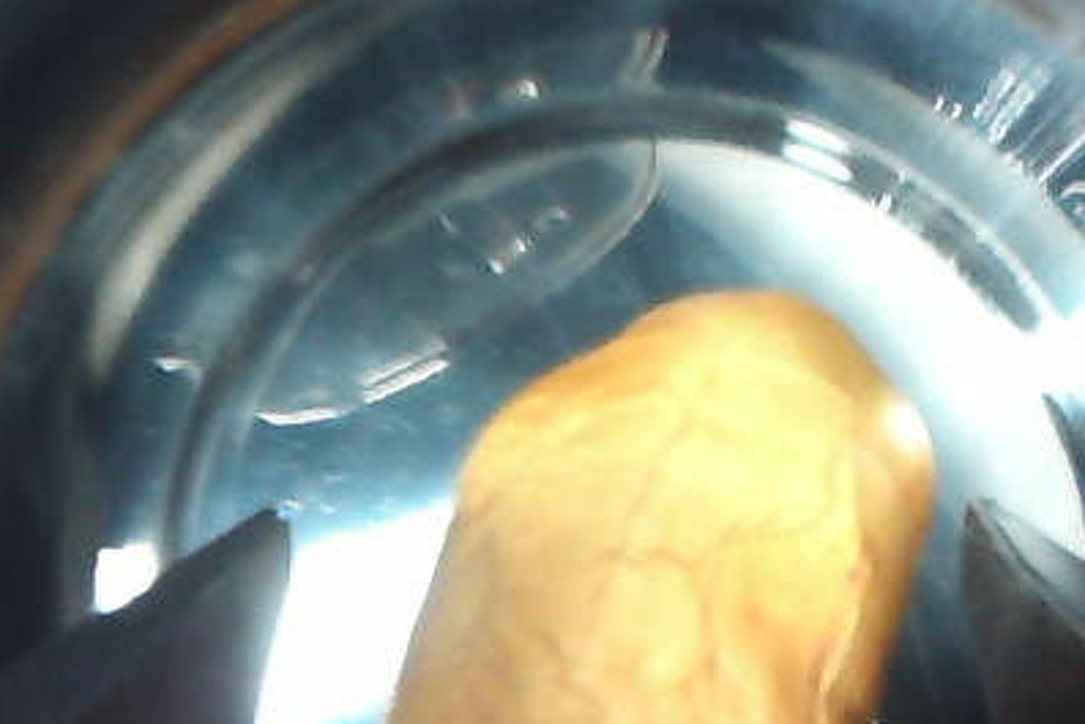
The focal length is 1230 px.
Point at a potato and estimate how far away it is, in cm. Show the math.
Location: (643, 665)
Opposite edges: (437, 572), (882, 677)
Size in the image = √((882 − 437)² + (677 − 572)²) = 457 px
Actual size ≈ 4.1 cm
Distance = focal length × actual size / size in the image = 1230 × 4.1 / 457 = 11.0 cm
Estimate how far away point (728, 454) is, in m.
0.111
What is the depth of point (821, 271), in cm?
18.4
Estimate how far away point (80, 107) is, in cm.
16.4
